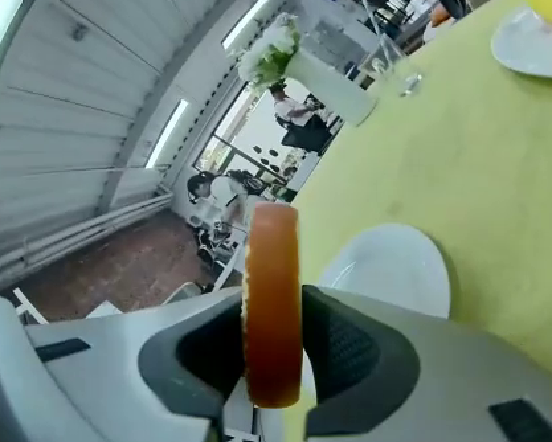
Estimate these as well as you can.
### Need depth of the spot at (375, 117) from the camera.
1) 0.37 m 2) 0.23 m
1

### Straight-line distance, the spot at (445, 270) to the spot at (223, 156)?
1) 4.71 m 2) 10.10 m
1

### Please determine whether the spot at (131, 237) is closer to the camera than the spot at (103, 188).
1) No 2) Yes
1

### Depth estimate for the spot at (155, 267), please.
1) 1.45 m 2) 2.97 m
2

### Range to the spot at (223, 156)?
1) 3.05 m 2) 8.93 m 3) 4.37 m 4) 6.25 m
3

### What's the camera's distance to the spot at (268, 78)?
1) 0.27 m 2) 0.42 m
2

### how far is the spot at (268, 78) from the spot at (131, 237) in real life
1) 3.72 m 2) 1.33 m 3) 2.23 m 4) 6.22 m
1

### Does the spot at (445, 270) lie beyond 0.05 m of the camera?
1) Yes 2) No
1

